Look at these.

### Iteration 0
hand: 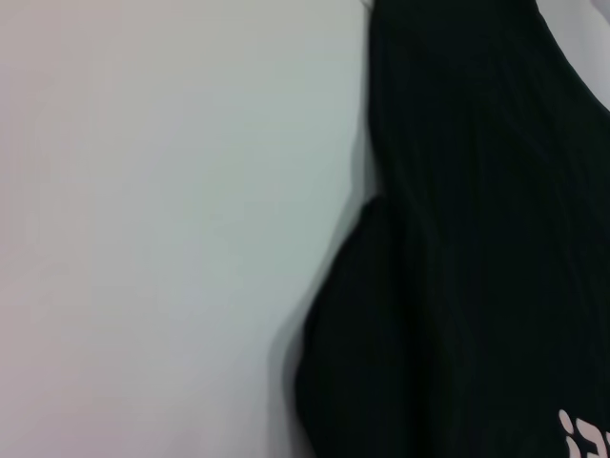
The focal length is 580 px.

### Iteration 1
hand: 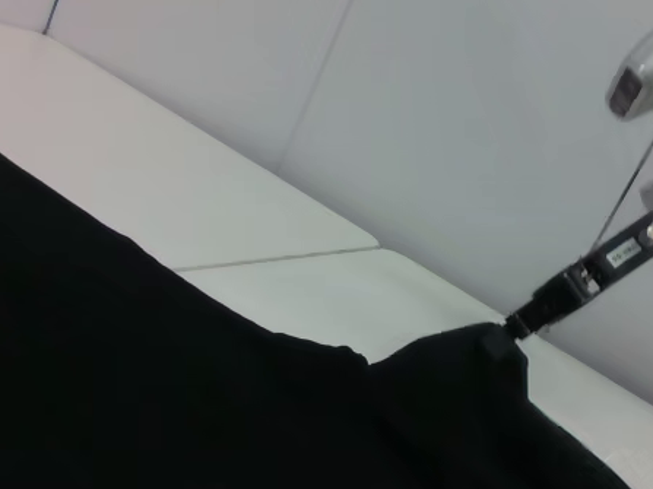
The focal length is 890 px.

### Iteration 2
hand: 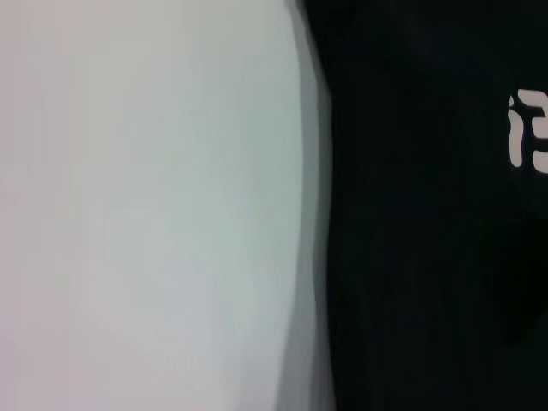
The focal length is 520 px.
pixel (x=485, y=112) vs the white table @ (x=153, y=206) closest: The white table @ (x=153, y=206)
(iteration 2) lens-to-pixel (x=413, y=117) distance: 9.9 inches
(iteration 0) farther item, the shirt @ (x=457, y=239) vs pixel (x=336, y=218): The shirt @ (x=457, y=239)
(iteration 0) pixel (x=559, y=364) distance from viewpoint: 13.8 inches
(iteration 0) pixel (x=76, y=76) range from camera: 7.3 inches
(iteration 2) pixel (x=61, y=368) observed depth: 6.1 inches
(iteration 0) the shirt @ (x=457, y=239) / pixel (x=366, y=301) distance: 3.9 inches
